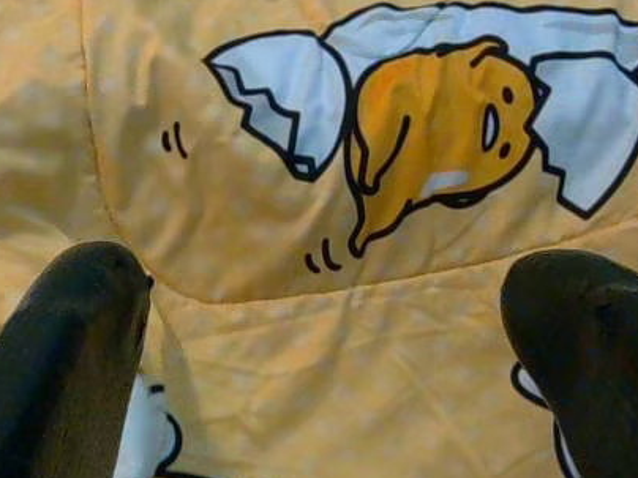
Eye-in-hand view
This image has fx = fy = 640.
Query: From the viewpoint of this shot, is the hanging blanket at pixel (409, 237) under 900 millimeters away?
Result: Yep.
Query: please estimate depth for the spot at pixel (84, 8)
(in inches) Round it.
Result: Around 17 inches.
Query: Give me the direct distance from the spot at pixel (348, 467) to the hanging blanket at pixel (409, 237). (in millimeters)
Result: Around 160 millimeters.
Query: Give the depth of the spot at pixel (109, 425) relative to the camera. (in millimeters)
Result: Around 85 millimeters.
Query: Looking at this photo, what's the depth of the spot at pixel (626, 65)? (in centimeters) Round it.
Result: Around 45 centimeters.
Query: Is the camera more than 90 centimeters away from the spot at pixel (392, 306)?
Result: Nope.
